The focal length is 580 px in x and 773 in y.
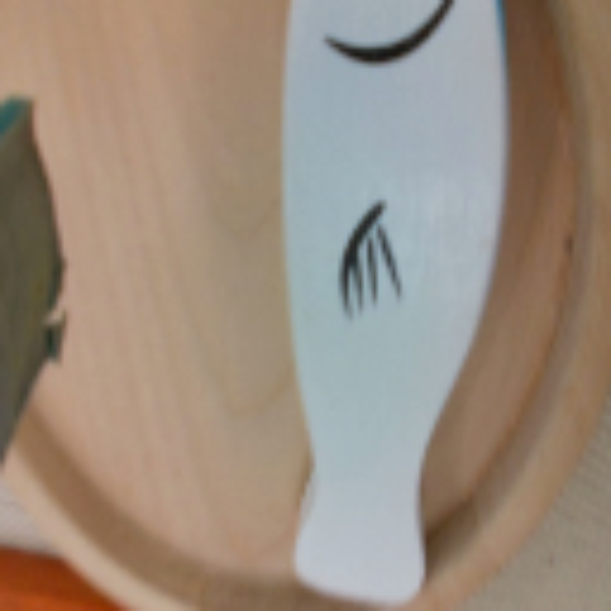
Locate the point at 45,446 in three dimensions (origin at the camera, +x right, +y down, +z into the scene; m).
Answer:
(-0.054, 0.021, 0.121)

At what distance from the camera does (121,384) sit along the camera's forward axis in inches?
4.61

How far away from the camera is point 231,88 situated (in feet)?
0.330

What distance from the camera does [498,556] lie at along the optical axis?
0.114 meters

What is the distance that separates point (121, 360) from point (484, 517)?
0.075 metres

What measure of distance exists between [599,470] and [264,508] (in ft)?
0.231

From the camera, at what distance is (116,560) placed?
4.91 inches

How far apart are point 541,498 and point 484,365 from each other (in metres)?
0.022

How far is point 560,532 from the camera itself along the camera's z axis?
0.129 meters

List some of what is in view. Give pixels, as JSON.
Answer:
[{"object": "tan round plate", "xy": [169, 217]}]

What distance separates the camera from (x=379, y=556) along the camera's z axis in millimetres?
113

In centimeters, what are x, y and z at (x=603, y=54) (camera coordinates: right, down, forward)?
(4.7, -3.0, 9.1)

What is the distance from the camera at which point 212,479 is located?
0.122 metres

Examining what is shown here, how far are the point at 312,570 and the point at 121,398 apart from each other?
0.046 m

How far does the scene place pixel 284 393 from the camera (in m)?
0.115
